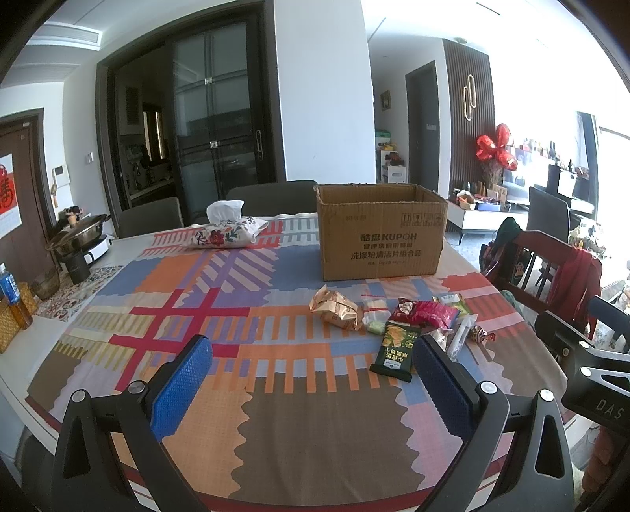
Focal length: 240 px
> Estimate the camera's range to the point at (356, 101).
1248 mm
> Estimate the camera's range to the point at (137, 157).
2283 mm
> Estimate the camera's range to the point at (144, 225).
900 mm
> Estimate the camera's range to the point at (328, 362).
286 mm
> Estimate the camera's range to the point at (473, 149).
1978 mm
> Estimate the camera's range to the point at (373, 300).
372 mm
